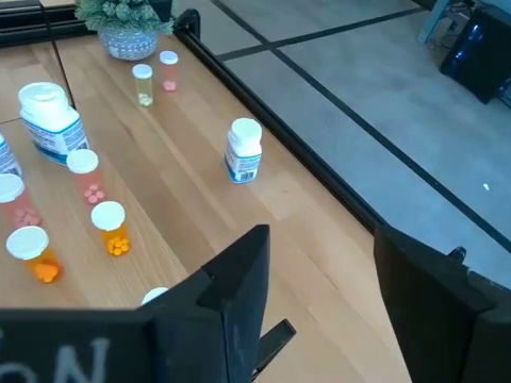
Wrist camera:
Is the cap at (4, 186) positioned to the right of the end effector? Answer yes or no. no
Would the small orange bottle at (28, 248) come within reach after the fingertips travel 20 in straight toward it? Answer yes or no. yes
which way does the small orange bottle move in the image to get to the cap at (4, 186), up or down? up
